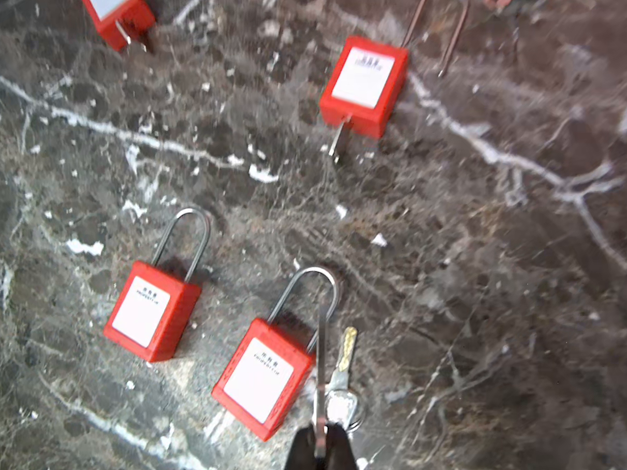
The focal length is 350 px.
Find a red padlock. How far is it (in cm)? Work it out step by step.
Position in the image: (270, 366)
Endpoints: (249, 327), (312, 365)
Size in pixels = sqrt((312 - 249)^2 + (365 - 327)^2) = 74 px
Physical size: about 3.9 cm
Depth = focal length * physical size / size in pixels = 350 * 3.9 / 74 = 18.4 cm
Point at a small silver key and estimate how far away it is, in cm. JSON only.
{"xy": [343, 398], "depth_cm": 18.9}
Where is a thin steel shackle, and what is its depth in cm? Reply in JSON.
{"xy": [191, 210], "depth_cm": 23.2}
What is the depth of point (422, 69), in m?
0.219
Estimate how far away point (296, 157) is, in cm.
22.5
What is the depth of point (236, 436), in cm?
19.9
